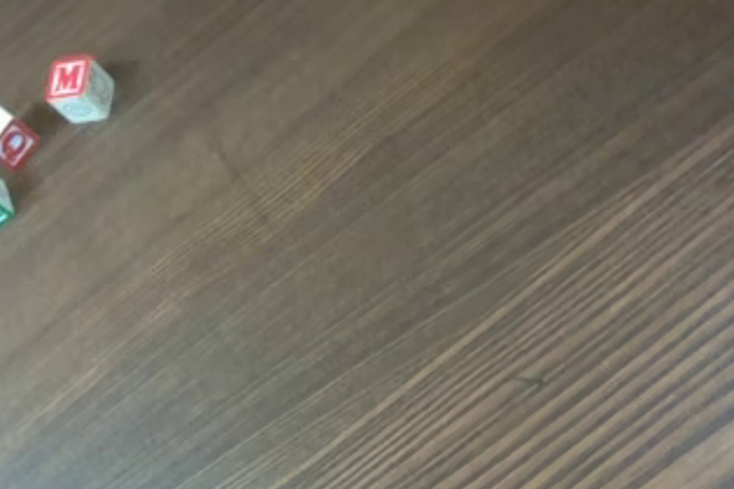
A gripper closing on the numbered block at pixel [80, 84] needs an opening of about 4.1 cm.
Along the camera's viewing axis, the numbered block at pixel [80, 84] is 48.4 cm out.
